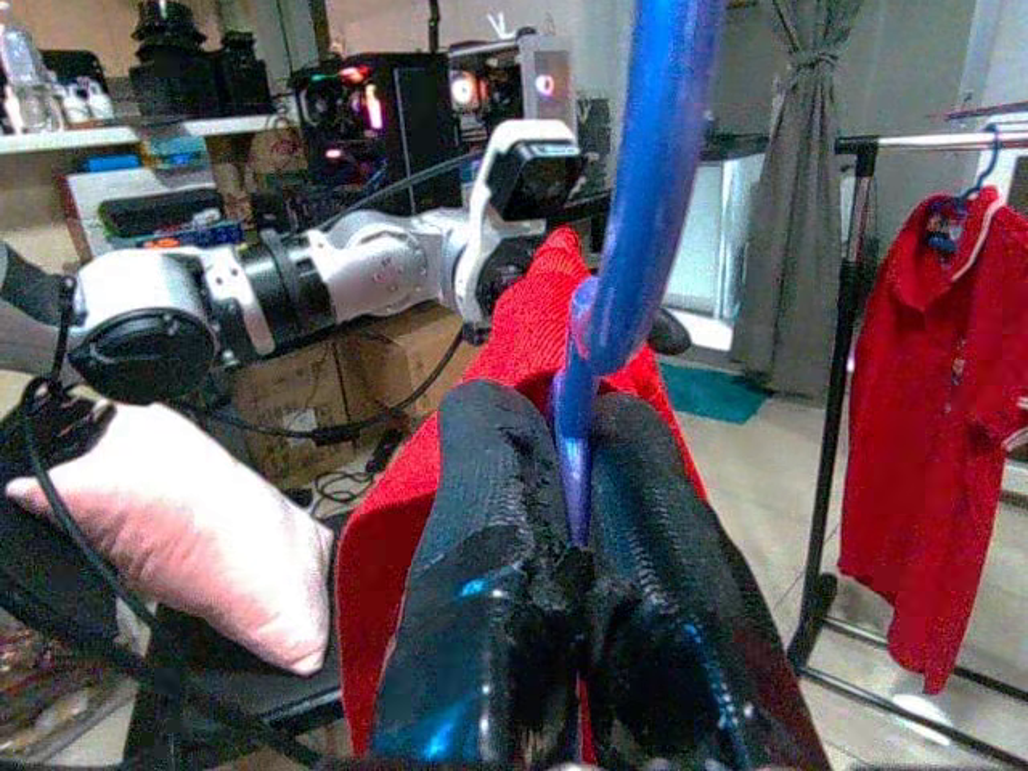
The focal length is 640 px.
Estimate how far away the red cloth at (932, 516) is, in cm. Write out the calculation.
Real size: about 55.5 cm
Edge pixels: (921, 671), (950, 264)
Size in the image = sqrt((950 - 921)^2 + (671 - 264)^2) = 408 px
Depth = focal length * real size / size in the image = 640 * 55.5 / 408 = 87.1 cm
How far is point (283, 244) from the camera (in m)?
0.386
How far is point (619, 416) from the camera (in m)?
0.082
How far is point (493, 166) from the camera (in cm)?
35.9
